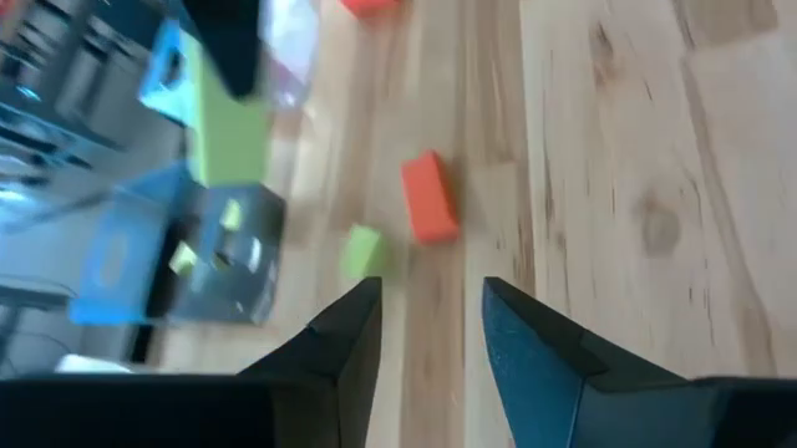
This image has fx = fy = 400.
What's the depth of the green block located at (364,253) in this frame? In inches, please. Approx. 11.5in
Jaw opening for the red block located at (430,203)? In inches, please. Approx. 1.3in
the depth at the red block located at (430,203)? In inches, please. Approx. 11.0in
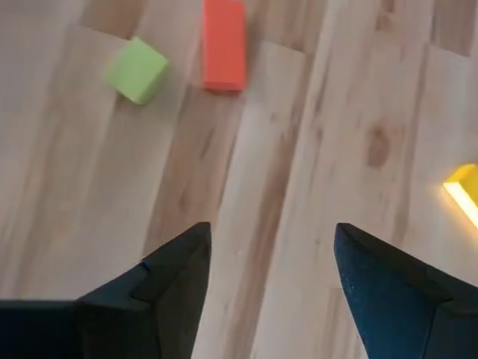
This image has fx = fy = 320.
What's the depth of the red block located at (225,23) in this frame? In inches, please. Approx. 9.0in
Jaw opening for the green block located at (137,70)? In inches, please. Approx. 1.2in
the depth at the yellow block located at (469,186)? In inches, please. Approx. 9.7in
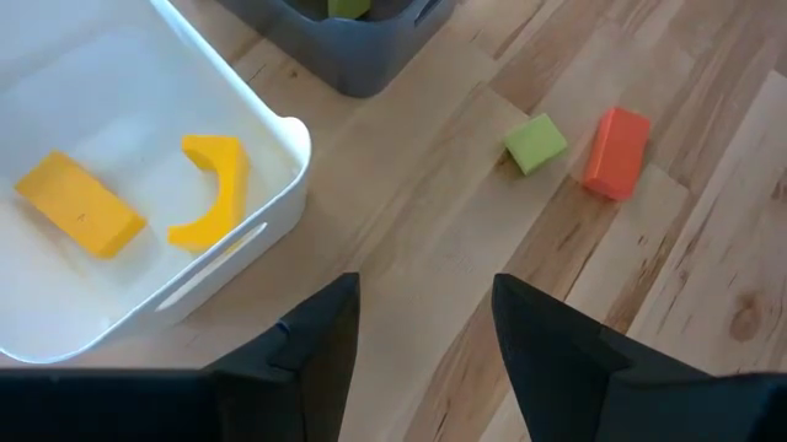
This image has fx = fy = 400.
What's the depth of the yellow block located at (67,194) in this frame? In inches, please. Approx. 8.5in
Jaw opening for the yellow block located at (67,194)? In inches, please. Approx. 1.2in
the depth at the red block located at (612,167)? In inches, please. Approx. 10.5in
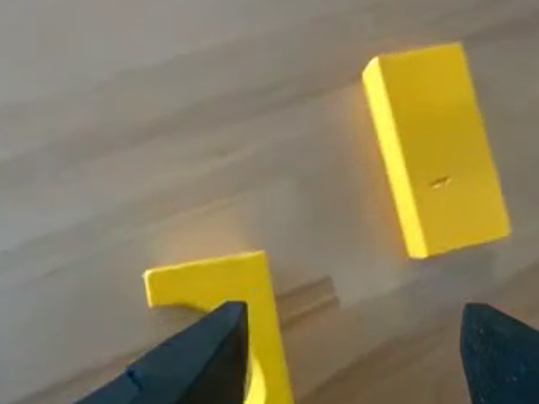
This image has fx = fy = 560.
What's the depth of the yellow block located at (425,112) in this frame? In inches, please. Approx. 6.5in
